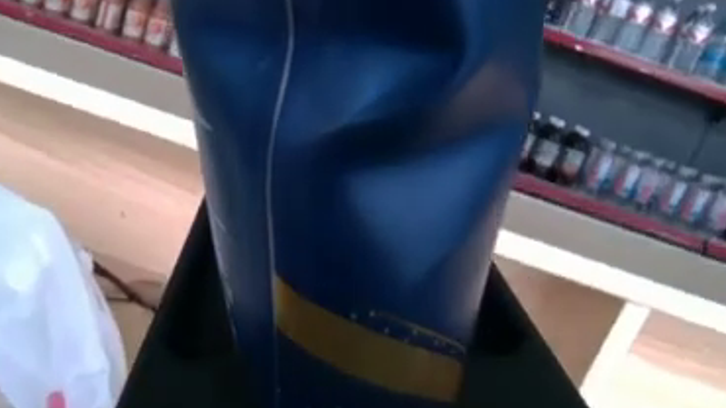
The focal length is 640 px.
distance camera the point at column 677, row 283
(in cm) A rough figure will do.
51 cm from the camera.

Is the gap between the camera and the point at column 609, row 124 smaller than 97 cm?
no

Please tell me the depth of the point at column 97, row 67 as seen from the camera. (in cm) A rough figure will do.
That's 49 cm.

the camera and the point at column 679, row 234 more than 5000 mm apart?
no

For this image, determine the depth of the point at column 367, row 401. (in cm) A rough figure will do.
Around 7 cm.

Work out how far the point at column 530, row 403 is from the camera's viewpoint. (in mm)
It's roughly 78 mm from the lens.

